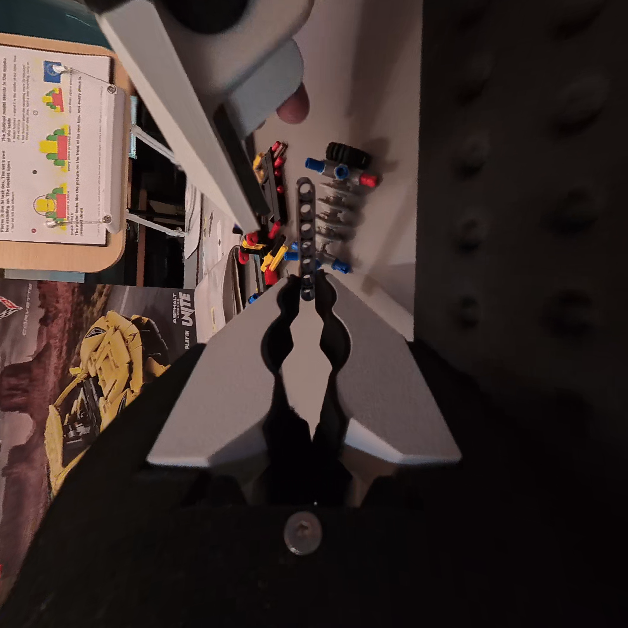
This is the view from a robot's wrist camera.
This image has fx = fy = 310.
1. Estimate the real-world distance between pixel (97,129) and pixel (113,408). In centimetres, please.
That's roughly 41.0cm.
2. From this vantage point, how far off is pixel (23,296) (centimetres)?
I'd say 40.8cm.
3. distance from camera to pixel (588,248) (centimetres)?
6.4cm or so.
